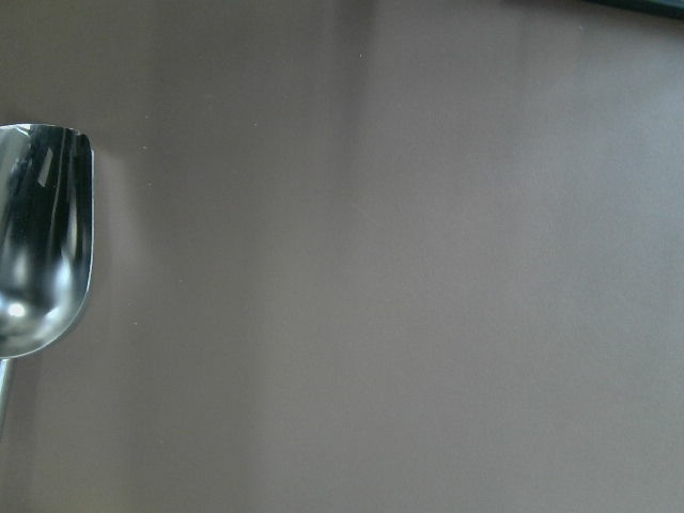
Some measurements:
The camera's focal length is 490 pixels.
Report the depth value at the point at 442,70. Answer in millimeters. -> 326
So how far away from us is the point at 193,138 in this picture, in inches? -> 12.9
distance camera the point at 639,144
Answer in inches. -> 13.1
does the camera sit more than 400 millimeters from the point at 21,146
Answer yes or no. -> no
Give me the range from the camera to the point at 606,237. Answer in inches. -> 13.3
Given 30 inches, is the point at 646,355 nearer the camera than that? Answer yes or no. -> yes
